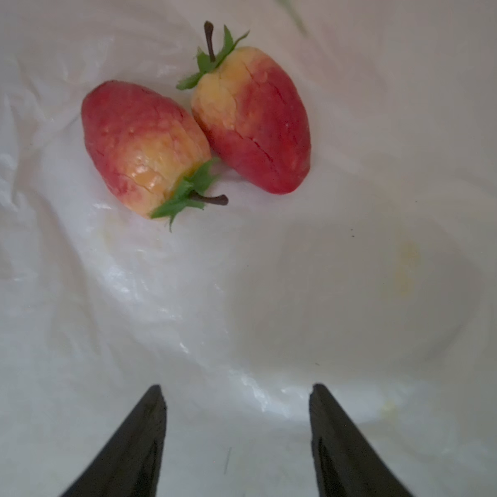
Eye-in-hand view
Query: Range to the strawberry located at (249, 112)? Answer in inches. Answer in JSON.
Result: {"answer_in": 5.7}
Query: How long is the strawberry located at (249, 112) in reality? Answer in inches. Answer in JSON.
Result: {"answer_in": 3.7}
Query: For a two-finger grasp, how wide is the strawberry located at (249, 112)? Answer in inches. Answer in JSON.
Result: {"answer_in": 2.2}
